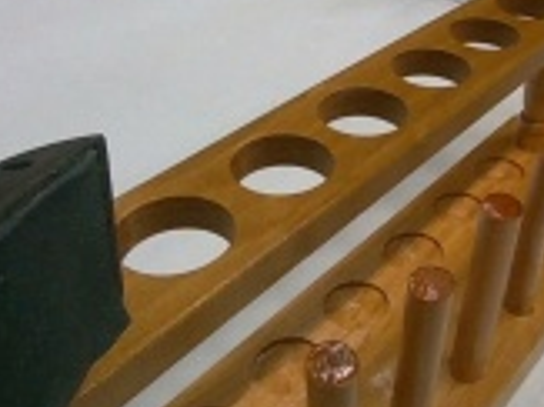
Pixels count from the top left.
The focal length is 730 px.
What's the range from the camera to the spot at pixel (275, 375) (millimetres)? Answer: 203 mm
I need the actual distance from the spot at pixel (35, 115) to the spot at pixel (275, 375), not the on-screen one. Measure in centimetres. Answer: 20 cm
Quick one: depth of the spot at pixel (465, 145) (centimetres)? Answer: 32 cm
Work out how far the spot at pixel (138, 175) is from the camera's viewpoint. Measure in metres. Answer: 0.31 m
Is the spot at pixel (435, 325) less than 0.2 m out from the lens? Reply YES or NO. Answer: YES
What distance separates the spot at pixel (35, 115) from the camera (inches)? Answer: 14 in
